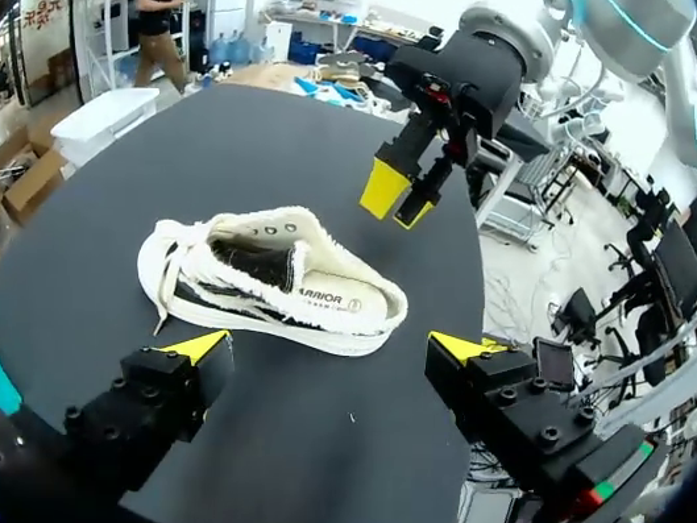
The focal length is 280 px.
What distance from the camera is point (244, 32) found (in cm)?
276.9

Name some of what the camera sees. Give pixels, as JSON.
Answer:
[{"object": "shoe", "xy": [277, 286]}]

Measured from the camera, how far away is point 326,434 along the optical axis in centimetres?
20.7

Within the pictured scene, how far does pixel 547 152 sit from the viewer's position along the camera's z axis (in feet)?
3.425

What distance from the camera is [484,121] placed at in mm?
181

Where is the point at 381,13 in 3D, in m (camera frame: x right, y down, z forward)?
(0.574, -3.660, 2.910)

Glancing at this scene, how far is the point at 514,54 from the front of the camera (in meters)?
0.151

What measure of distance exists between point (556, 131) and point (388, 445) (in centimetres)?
193.4

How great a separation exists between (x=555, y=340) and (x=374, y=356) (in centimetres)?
172.6

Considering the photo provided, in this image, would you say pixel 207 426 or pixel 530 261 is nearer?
pixel 207 426

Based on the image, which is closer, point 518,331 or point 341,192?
point 341,192

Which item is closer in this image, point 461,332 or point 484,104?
point 484,104

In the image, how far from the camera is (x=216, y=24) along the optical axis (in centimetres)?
230.8

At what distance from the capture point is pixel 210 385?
81 mm

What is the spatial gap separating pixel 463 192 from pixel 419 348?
33.2cm

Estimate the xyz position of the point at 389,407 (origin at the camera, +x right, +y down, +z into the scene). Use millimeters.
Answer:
(40, 137, 234)

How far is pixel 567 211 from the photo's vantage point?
2.419 meters

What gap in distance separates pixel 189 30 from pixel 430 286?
12.545 ft
